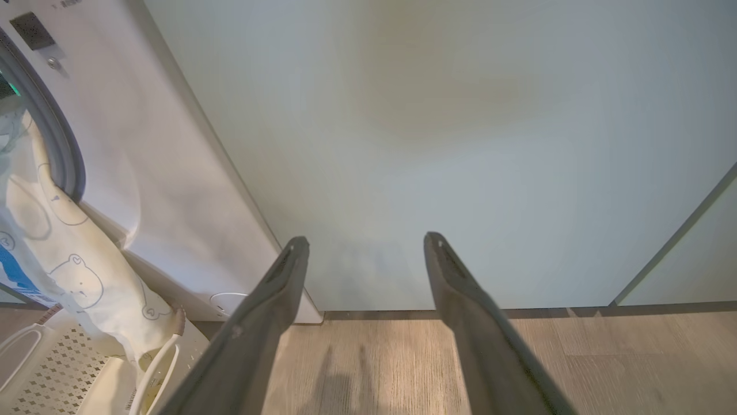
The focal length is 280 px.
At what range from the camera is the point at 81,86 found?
0.680 ft

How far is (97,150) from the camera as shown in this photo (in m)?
0.26

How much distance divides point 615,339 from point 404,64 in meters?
0.55

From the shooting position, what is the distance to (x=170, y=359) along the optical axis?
36.2cm

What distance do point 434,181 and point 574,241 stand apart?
0.18m

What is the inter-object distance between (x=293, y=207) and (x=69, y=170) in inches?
9.66

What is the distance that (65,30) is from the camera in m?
0.16

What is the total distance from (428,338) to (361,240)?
0.902 feet

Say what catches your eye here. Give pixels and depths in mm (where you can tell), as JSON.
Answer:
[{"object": "bear-print garment", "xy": [74, 271]}, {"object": "basket", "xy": [57, 369]}, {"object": "cabinet", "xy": [461, 144], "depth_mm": 210}]

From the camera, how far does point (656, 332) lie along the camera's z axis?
42.9cm

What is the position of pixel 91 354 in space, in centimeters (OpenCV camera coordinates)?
(-50.7, 26.6, 48.6)

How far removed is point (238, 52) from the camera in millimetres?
169

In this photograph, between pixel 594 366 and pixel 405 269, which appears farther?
pixel 594 366

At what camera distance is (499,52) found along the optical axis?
16.3 cm

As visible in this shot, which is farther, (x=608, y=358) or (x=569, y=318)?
(x=569, y=318)

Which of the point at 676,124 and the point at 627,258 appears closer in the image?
the point at 676,124

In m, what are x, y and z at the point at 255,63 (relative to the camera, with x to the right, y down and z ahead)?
(-0.070, -0.092, 0.174)

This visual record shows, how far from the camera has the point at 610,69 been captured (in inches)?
6.54
